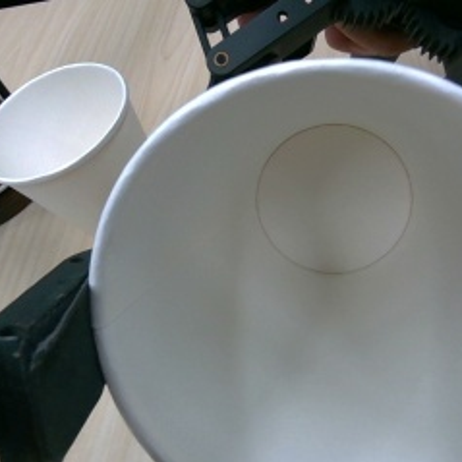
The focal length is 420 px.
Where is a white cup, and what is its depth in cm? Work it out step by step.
Position in the image: (62, 134)
Endpoints: (29, 198), (100, 65)
Span in the image = √((100 - 29)² + (198 - 65)²) = 151 px
Physical span ≈ 7.5 cm
Distance = focal length × physical span / span in the image = 420 × 7.5 / 151 = 20.9 cm
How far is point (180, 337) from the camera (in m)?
0.084
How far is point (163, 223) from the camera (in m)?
0.078
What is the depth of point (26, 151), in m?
0.216
